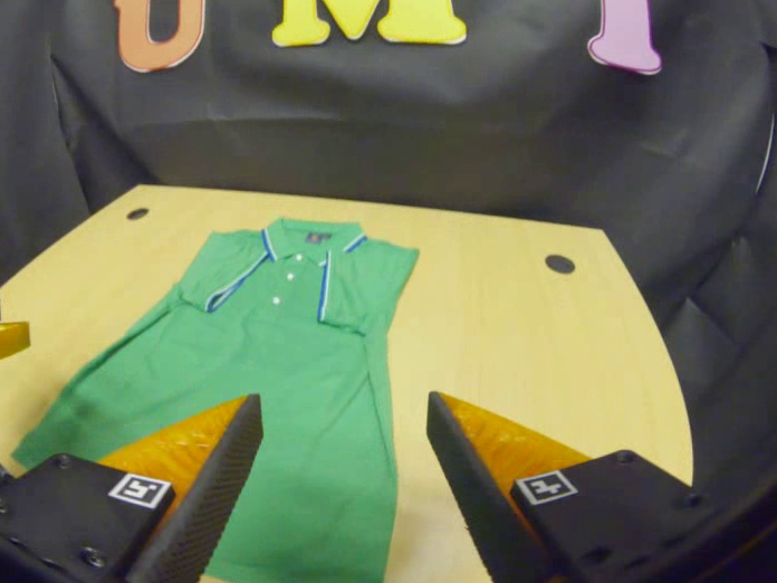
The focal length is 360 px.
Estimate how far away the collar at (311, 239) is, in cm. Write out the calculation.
Physical span ≈ 17.0 cm
Edge pixels: (262, 238), (363, 241)
Span in pixels = √((363 − 262)² + (241 − 238)²) = 101 px
Depth = focal length × physical span / span in pixels = 360 × 17.0 / 101 = 60.6 cm
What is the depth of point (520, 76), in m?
0.485
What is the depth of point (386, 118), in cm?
60.8
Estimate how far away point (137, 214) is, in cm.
73.1
